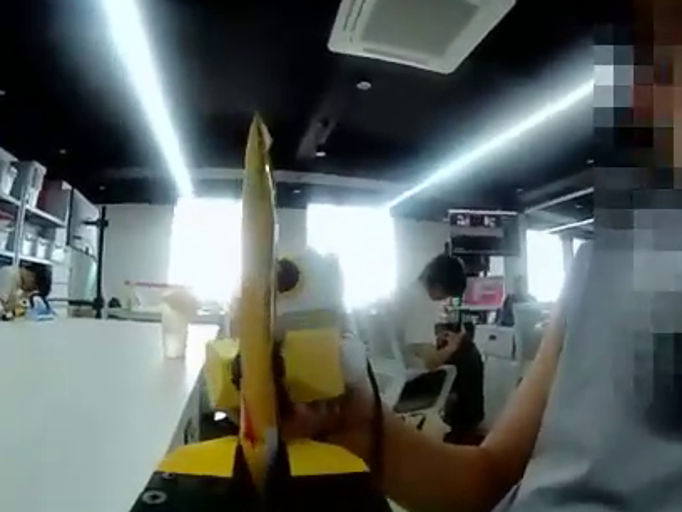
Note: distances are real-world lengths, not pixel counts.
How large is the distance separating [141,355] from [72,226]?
4.876 feet

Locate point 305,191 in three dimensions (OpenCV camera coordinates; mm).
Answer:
(-533, -982, 5338)

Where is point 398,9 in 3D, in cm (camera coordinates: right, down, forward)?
(41.3, -145.0, 171.8)

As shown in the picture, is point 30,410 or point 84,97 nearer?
point 30,410

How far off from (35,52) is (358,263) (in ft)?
16.06

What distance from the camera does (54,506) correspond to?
0.14 metres

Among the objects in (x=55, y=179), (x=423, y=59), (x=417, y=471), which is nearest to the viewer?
(x=417, y=471)

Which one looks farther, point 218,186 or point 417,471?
point 218,186

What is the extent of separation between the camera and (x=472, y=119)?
3.29 m

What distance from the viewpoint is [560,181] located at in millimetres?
4553

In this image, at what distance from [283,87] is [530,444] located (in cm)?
314.5

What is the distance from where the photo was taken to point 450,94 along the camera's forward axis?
9.524ft

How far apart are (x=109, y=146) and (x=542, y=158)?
5381mm

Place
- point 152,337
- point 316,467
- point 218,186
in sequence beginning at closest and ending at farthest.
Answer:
point 316,467 < point 152,337 < point 218,186

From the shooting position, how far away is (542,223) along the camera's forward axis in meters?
5.58

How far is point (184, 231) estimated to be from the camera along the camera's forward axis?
4859 millimetres

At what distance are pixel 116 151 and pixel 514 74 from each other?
4347 mm

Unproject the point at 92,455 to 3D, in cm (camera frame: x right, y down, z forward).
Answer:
(-22.8, 19.2, 23.6)

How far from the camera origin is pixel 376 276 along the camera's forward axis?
5457 millimetres

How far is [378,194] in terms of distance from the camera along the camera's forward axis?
17.645 feet

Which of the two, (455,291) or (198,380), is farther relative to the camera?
(455,291)

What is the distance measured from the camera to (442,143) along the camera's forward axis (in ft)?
12.56

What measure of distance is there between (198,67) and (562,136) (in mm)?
3856
